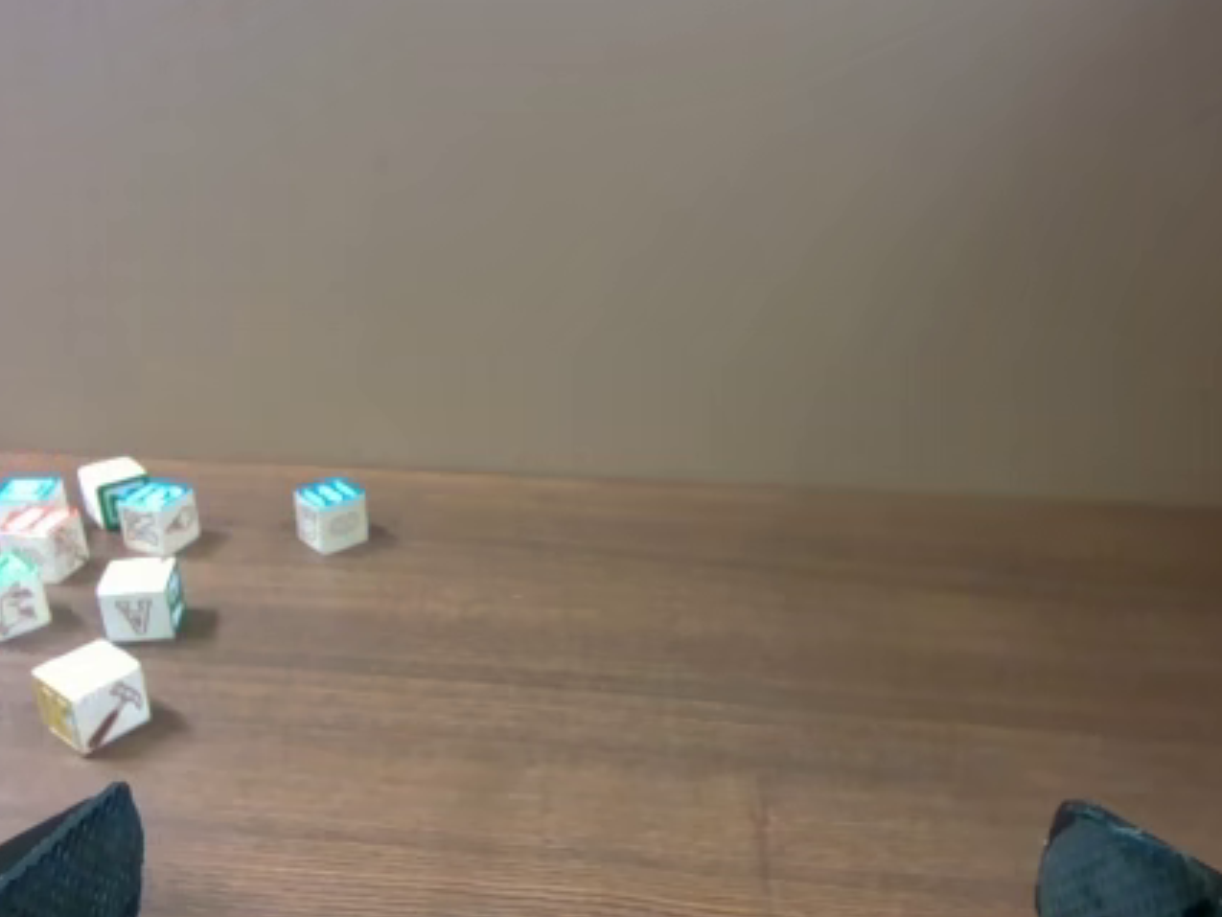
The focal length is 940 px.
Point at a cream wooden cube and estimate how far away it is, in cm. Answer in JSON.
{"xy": [136, 590], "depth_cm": 43.1}
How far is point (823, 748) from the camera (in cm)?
39.6
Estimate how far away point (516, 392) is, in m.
0.624
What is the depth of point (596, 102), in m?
0.544
